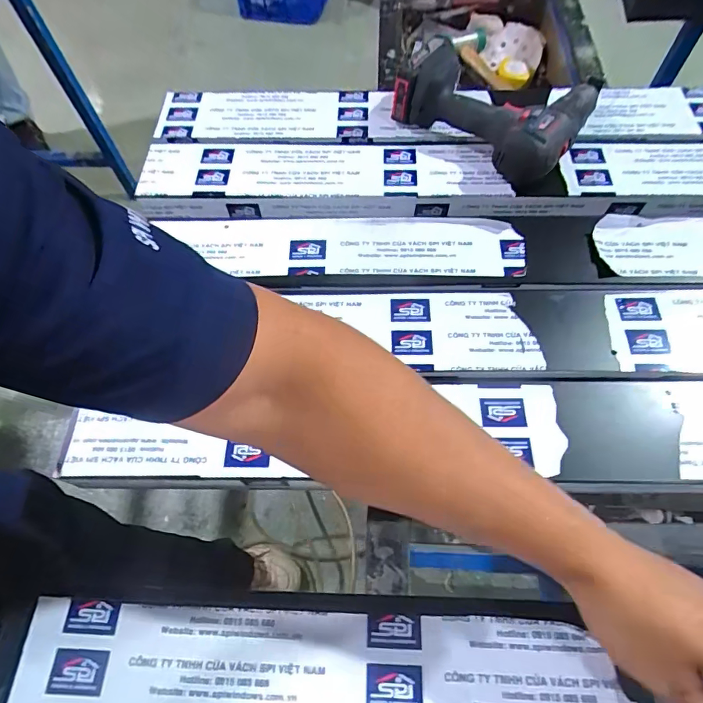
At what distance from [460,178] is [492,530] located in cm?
46.9

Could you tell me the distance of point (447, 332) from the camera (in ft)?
1.623

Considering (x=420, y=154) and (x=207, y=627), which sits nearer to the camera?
(x=207, y=627)

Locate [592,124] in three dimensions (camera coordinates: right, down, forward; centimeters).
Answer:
(33.4, -31.4, 63.8)

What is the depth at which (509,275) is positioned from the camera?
53.5 centimetres

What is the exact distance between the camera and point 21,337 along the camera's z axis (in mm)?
169

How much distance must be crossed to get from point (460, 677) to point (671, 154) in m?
0.668

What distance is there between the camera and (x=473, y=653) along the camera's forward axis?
1.187 feet

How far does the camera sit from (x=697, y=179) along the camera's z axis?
1.950ft

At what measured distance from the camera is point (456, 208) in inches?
23.76

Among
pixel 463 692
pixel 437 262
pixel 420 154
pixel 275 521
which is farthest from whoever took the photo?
pixel 275 521

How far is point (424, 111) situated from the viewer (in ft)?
2.057

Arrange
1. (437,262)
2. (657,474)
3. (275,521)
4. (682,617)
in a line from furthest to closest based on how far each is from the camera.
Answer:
(275,521), (437,262), (657,474), (682,617)

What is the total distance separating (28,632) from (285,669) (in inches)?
8.19

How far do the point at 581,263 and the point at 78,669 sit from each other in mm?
620

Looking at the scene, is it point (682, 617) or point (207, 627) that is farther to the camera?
point (207, 627)

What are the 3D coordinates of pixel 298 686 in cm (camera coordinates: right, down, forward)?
(-4.1, 25.9, 35.5)

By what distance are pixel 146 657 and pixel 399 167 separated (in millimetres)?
599

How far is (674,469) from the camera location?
1.396 feet

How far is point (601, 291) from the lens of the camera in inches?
20.19

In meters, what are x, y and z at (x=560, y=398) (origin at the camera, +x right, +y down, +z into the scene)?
(0.211, 0.047, 0.466)

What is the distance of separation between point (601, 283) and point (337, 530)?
1.000m

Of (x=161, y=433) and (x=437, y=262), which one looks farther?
(x=437, y=262)
